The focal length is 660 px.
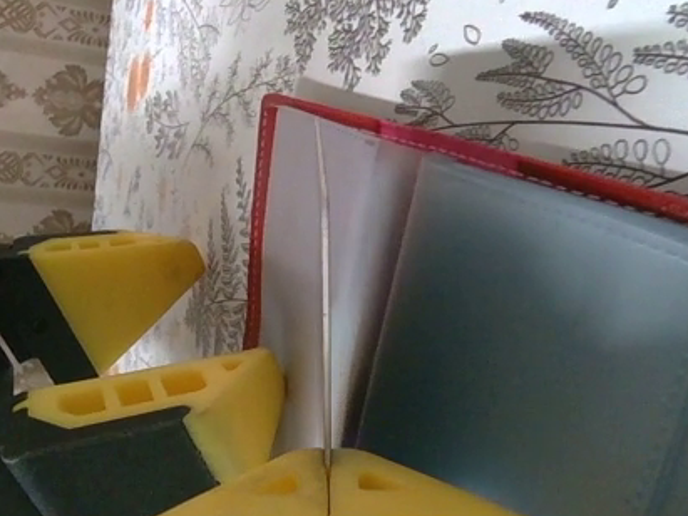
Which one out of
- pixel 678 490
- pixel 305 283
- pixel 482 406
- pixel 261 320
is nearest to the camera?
pixel 678 490

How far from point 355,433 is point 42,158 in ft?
1.886

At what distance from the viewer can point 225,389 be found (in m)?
0.154

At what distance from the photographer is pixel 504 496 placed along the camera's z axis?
9.9cm

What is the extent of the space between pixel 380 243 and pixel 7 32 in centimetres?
58.6

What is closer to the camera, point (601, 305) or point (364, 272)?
point (601, 305)

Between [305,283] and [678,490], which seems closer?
[678,490]

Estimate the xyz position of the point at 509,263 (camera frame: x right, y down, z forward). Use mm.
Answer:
(24, 1, 98)

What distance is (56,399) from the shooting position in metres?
0.147

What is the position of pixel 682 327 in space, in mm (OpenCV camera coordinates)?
(38, 8, 74)

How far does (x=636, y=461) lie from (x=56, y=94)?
64.1 cm

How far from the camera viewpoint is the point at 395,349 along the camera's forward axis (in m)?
0.125

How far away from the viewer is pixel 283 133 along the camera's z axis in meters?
0.171

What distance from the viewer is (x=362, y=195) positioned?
13.4 cm

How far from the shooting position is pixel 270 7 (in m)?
0.215

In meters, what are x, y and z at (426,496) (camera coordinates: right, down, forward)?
(0.009, 0.027, 0.076)

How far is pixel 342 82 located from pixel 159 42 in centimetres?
23.7

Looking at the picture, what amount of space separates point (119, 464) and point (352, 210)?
0.239 feet

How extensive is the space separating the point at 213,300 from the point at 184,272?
0.058ft

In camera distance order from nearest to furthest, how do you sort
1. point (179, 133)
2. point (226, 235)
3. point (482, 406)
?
1. point (482, 406)
2. point (226, 235)
3. point (179, 133)

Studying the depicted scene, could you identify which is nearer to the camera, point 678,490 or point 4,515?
point 678,490

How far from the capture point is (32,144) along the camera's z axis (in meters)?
0.609

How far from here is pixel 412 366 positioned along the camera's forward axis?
0.392 ft
